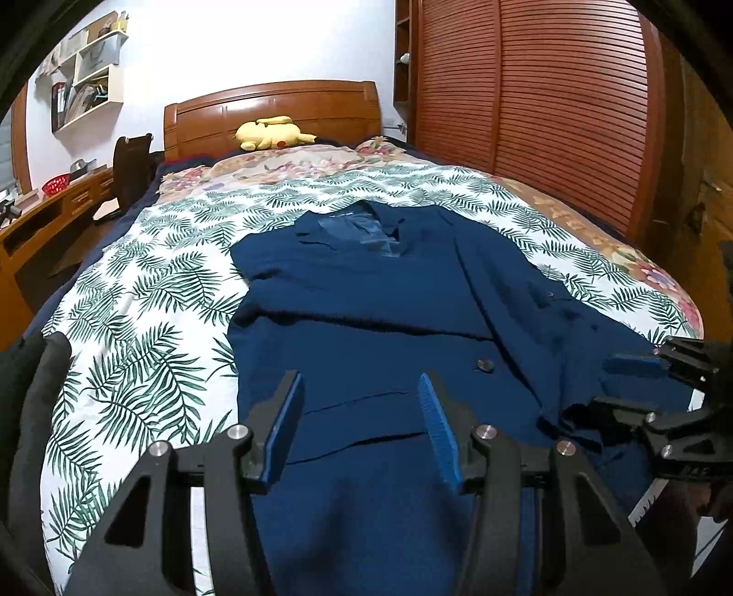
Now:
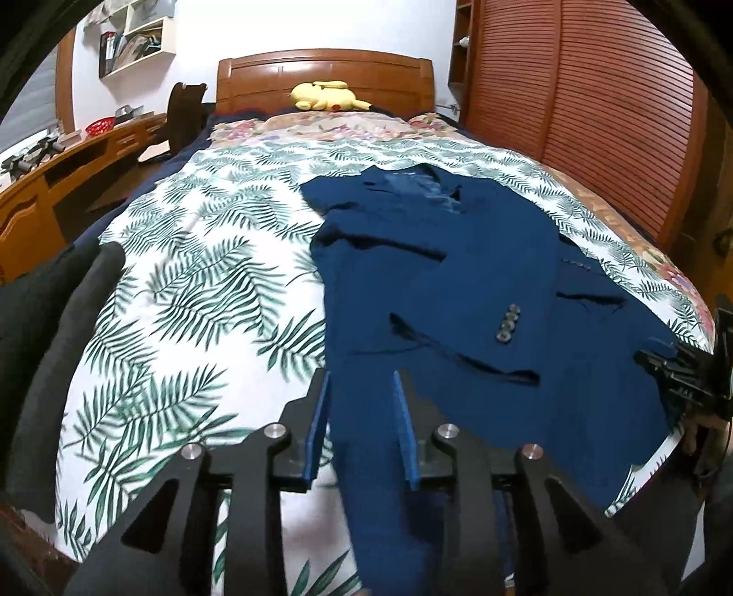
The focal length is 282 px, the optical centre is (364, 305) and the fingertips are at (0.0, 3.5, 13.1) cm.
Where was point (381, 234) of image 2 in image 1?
[304, 306]
